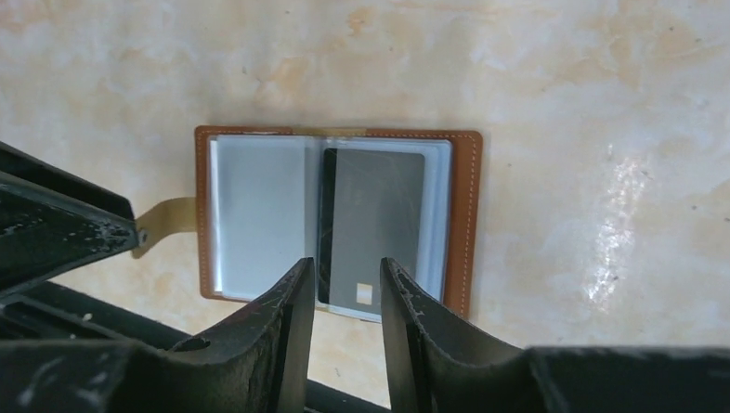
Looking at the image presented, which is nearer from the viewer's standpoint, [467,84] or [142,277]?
[467,84]

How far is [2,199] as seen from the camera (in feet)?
0.47

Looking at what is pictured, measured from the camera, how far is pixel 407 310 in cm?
9.4

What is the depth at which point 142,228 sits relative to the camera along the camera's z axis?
0.698ft

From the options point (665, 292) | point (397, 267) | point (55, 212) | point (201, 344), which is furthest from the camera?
point (665, 292)

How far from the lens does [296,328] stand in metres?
0.10

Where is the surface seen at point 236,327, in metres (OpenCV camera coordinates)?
(-0.027, 0.025, 0.083)

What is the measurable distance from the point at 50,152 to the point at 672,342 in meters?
0.40

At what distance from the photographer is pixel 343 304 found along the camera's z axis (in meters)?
0.22

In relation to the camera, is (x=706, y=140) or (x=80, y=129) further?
(x=80, y=129)

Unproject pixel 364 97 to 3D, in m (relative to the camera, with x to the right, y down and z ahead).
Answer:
(0.000, -0.057, 0.210)

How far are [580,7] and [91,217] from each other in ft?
0.74

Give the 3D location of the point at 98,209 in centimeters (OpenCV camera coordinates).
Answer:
(-11.1, 0.1, 16.4)

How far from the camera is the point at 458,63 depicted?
193 mm

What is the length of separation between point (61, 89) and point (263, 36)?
168mm

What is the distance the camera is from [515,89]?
0.19m

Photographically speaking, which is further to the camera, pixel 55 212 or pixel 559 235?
pixel 559 235

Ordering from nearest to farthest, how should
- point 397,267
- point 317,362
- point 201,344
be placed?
1. point 201,344
2. point 397,267
3. point 317,362

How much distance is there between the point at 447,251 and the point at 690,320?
10.9cm

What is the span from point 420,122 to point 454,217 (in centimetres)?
5.0

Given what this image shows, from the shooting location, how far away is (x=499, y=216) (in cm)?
19.7

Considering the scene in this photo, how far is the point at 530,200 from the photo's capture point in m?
0.19

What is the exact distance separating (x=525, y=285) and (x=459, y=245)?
0.04 metres
